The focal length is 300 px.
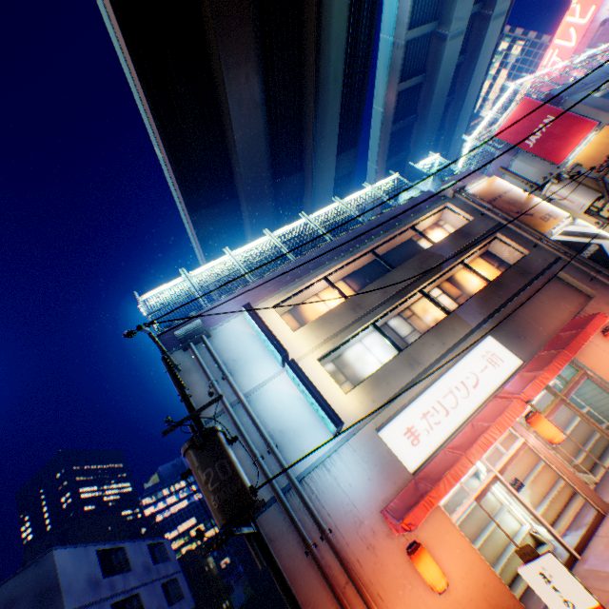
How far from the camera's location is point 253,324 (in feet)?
36.3

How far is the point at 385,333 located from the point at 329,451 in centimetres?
550

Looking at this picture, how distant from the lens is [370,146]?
107 feet

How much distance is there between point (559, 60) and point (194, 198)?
2659 inches

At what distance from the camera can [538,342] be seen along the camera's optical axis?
1166 cm

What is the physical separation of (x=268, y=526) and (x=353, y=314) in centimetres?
738

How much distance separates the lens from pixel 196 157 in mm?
21375

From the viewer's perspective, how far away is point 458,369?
1094cm

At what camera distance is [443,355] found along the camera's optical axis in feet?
36.1

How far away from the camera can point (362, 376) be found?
1164 centimetres

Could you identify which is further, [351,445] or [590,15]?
[590,15]

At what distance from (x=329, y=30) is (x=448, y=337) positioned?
2065cm

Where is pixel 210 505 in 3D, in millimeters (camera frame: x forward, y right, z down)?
(5465, -1682, 3612)

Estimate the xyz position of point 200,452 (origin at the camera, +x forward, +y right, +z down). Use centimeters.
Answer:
(580, -198, 282)

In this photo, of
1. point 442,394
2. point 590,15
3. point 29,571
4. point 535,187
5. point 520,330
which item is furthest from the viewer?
point 590,15

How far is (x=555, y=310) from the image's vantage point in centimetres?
1252

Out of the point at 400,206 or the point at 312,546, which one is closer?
the point at 312,546

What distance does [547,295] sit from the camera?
42.6 feet

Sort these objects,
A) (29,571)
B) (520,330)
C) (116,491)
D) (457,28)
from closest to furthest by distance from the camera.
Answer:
(520,330) < (29,571) < (457,28) < (116,491)

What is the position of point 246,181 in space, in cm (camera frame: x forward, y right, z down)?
(2305, -436, -933)

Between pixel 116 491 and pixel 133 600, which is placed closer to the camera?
pixel 133 600

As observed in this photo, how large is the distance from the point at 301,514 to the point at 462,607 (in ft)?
13.9

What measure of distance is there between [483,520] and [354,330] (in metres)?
7.26
